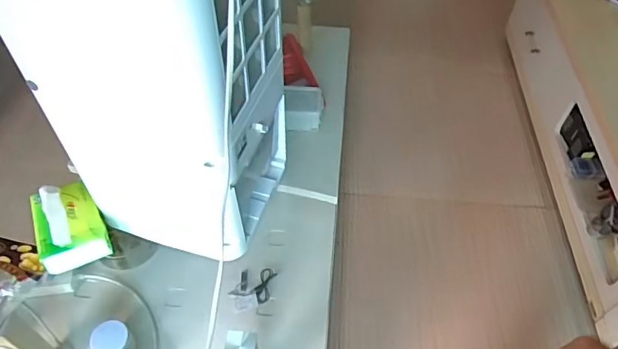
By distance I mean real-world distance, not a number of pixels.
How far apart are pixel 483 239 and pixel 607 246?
1.142 ft

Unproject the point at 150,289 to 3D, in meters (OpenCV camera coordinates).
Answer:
(-0.345, 0.251, 1.049)

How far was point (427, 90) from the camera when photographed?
162.7 centimetres

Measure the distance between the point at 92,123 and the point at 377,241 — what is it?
3.091ft

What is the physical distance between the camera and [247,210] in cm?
85.0

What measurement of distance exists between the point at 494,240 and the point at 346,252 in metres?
0.465

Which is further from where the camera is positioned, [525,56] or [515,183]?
[525,56]

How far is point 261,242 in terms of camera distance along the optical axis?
3.708 ft

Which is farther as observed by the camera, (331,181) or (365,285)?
(365,285)

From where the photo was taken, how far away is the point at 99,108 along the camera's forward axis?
0.682 meters

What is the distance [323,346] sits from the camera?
3.211ft

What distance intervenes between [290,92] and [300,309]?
53.6 cm

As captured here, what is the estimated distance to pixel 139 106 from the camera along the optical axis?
0.693 m

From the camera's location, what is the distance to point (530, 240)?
1470 mm

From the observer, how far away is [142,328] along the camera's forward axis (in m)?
1.005

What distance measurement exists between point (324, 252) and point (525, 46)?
108.2 cm

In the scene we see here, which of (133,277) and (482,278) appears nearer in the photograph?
(133,277)

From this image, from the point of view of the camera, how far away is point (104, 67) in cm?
63.4

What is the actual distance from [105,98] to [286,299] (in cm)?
56.9

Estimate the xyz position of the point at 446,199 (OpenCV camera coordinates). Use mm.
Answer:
(418, 75, 1463)

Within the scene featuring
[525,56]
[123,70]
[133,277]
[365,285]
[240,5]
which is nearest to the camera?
[240,5]

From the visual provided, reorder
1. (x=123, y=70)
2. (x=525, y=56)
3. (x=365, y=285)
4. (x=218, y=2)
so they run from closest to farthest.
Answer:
(x=218, y=2)
(x=123, y=70)
(x=365, y=285)
(x=525, y=56)

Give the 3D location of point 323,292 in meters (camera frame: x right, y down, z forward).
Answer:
(0.031, 0.252, 1.028)
